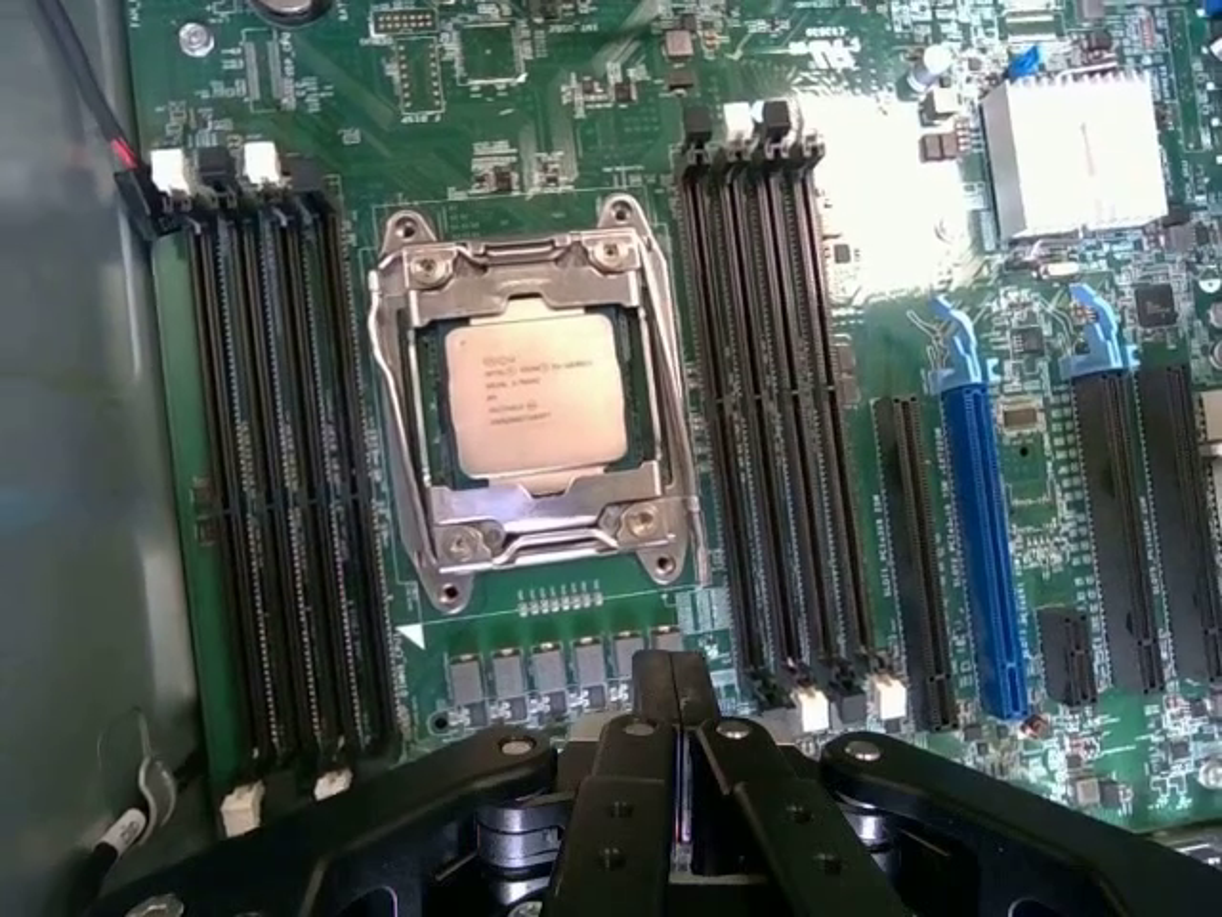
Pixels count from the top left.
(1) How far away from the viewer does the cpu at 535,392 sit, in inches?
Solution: 7.4 in.
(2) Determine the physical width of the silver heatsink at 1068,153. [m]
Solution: My estimate is 0.047 m.
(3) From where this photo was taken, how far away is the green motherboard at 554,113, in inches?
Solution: The green motherboard at 554,113 sits about 7.8 in away.
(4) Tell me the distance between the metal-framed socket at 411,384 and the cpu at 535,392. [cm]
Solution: roughly 3.1 cm
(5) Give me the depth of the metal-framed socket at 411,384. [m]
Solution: 0.187 m or so.
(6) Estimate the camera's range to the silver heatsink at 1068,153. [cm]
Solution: Looks like 20.4 cm.
